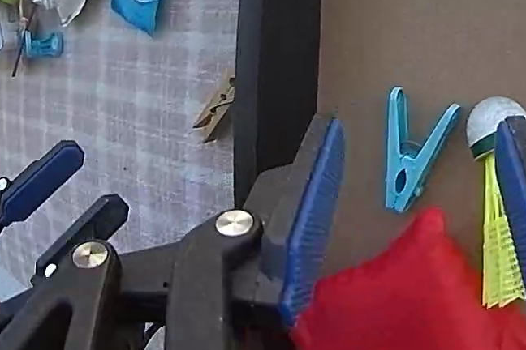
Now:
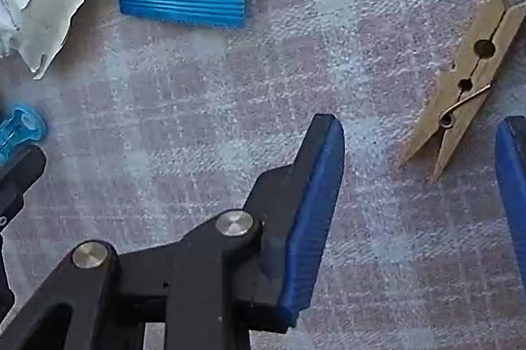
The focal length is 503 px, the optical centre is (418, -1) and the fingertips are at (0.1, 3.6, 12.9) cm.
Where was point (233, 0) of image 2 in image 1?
[151, 21]
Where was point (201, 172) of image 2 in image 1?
[126, 103]
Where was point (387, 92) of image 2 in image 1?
[203, 89]
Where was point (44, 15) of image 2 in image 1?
out of view
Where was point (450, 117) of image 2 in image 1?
[215, 110]
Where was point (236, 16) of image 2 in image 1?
[150, 29]
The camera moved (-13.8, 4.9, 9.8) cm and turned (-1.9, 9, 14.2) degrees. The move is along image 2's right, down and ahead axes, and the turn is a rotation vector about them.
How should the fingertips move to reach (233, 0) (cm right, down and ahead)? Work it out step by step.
Same point in image 1: (151, 21)
Lens distortion: too large to triangulate
Depth by eye ≈ 14.7 cm
Right of the camera ≈ -5.7 cm
Down from the camera ≈ 0.0 cm
From the fingertips = (right, down, depth) - fingertips = (-5.7, 0.0, 14.7) - (0.1, 3.6, 12.9) = (-5.8, -3.6, 1.8) cm
Between the fingers? no
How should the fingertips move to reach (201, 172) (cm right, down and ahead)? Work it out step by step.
Same point in image 1: (126, 103)
Lens distortion: too large to triangulate
Depth by eye ≈ 16.2 cm
Right of the camera ≈ -7.9 cm
Down from the camera ≈ 6.3 cm
From the fingertips = (right, down, depth) - fingertips = (-7.9, 6.3, 16.2) - (0.1, 3.6, 12.9) = (-8.0, 2.7, 3.3) cm
Between the fingers? no
